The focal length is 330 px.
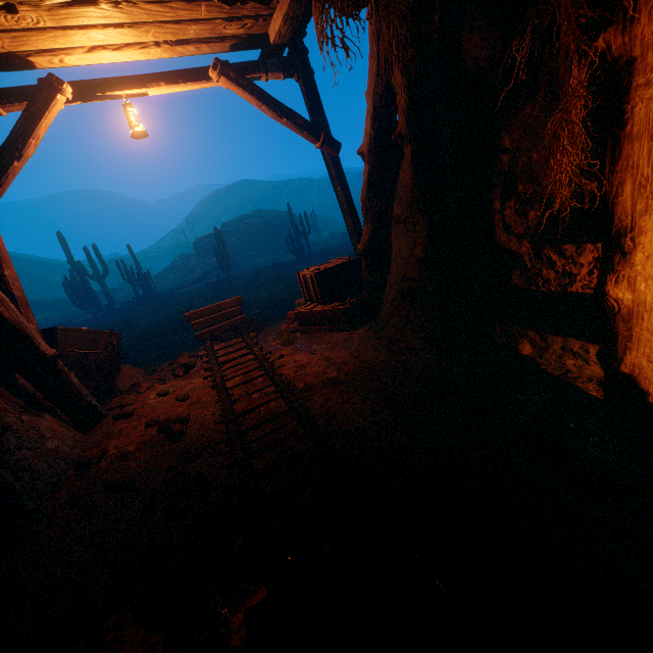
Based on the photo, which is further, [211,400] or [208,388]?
[208,388]

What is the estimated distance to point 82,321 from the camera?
21.2m

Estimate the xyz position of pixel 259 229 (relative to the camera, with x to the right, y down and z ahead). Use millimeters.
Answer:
(-6895, -10054, 33688)

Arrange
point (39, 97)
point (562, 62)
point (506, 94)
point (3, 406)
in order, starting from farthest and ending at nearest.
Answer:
point (39, 97)
point (3, 406)
point (506, 94)
point (562, 62)

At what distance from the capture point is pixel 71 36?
366cm

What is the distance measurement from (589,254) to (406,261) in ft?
7.10

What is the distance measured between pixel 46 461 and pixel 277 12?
5.86 m

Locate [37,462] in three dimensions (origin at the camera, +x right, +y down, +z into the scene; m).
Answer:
(-2.89, 1.36, 3.26)

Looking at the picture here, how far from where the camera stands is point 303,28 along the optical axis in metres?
4.68

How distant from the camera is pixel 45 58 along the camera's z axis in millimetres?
3875

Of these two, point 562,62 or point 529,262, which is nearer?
point 562,62

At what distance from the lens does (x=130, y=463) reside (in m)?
3.48

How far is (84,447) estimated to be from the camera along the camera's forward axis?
150 inches

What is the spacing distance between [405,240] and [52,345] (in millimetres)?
5562

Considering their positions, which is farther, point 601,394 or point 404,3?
point 601,394

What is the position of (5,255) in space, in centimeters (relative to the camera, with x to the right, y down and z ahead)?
(-427, -94, 434)

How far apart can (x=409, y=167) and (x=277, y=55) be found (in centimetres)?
325

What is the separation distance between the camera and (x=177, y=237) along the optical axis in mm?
79125

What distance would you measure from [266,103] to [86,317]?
24096mm

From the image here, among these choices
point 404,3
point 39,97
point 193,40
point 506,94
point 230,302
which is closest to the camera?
point 404,3

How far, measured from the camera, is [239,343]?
664cm

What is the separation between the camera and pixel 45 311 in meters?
29.6

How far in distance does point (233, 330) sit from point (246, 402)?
10.3ft
